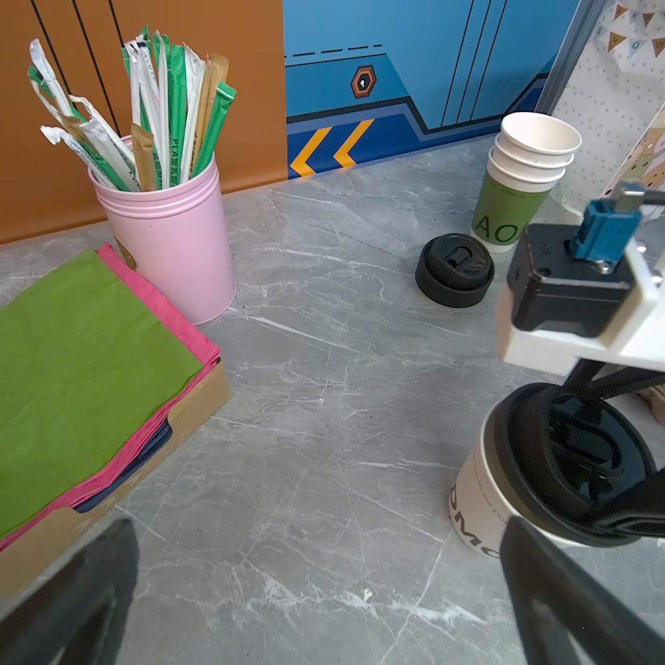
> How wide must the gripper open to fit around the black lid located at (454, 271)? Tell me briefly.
About 86 mm.
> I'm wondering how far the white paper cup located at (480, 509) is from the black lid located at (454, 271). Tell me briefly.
251 mm
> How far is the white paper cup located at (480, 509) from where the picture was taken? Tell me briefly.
The camera is 253 mm from the white paper cup located at (480, 509).
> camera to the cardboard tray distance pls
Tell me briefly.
Approximately 250 mm.
